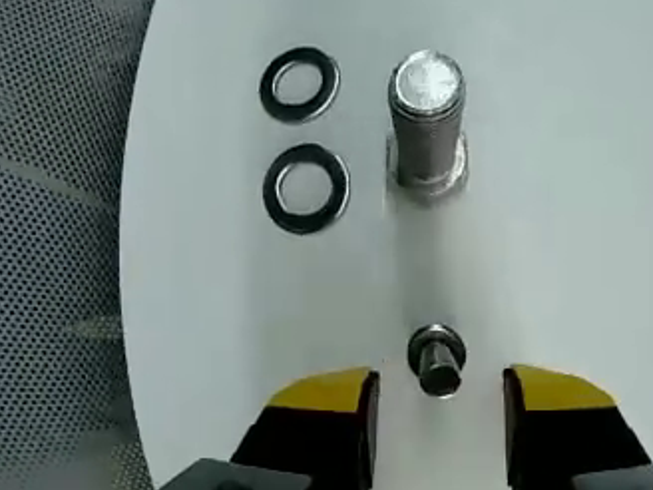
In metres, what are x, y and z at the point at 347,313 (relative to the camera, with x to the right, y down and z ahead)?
(0.007, 0.026, 0.157)

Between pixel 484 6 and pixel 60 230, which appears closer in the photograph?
pixel 484 6

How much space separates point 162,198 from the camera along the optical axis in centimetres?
18.4

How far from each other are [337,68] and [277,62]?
0.094ft

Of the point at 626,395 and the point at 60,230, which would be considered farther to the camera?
the point at 60,230

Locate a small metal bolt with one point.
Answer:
(436,361)

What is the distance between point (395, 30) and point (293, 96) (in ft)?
0.175

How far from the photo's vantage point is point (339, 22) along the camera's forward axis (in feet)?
0.568

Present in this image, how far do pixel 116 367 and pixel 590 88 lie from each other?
27.2 centimetres

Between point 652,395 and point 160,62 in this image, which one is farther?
point 160,62

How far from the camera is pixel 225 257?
17.2cm

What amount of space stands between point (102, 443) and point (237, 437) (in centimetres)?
9.5

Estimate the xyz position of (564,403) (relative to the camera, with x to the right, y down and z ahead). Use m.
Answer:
(0.051, 0.038, 0.080)

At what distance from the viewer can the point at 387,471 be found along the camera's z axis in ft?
0.484

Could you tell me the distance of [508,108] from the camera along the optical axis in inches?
5.93

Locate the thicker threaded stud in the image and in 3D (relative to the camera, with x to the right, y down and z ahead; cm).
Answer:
(427,124), at (2.4, -2.9, 9.6)

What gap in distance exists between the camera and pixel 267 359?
163 millimetres

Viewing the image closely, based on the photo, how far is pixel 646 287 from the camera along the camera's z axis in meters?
0.130

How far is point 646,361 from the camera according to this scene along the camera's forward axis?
0.127 metres
